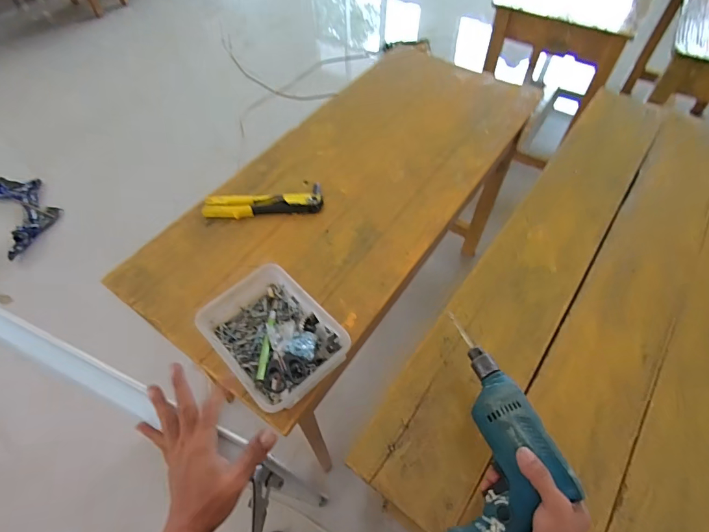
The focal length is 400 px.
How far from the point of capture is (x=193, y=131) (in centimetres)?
209.2

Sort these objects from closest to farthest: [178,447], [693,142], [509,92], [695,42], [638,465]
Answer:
[178,447] < [638,465] < [693,142] < [509,92] < [695,42]

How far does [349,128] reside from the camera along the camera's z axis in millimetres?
1041

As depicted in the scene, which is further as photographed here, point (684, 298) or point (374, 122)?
point (374, 122)

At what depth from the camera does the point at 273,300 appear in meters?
0.727

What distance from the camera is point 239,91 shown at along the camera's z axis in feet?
7.524

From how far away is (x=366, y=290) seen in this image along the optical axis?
75.6 cm

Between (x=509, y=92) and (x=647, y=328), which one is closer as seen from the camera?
(x=647, y=328)

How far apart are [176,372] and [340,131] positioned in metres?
0.752

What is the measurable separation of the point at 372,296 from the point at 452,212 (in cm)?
27.4

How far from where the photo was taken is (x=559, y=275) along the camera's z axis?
0.754 metres

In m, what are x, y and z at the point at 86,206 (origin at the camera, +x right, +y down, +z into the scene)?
(-1.279, -0.283, 1.922)

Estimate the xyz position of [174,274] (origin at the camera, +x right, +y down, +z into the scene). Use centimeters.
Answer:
(-34.9, 1.6, 78.2)

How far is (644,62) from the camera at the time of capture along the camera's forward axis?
214.8 centimetres

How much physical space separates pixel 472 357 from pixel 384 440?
17.8cm

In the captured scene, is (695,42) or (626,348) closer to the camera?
(626,348)

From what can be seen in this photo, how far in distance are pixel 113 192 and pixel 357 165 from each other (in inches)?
62.81

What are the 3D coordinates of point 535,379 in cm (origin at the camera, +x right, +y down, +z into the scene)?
(28.9, 18.2, 64.4)

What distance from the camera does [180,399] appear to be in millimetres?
468

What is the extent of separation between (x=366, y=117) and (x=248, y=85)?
5.058 feet

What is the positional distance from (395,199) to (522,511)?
0.605m

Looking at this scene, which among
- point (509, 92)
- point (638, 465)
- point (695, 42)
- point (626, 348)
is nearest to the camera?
point (638, 465)

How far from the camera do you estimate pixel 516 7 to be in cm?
145.6
